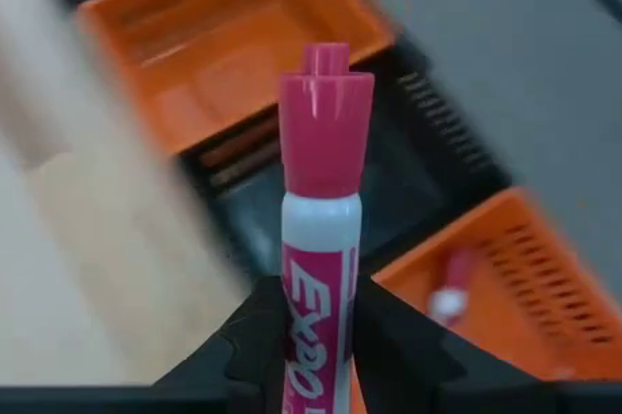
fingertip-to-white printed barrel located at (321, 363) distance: 2.0cm.
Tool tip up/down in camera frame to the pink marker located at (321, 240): Up.
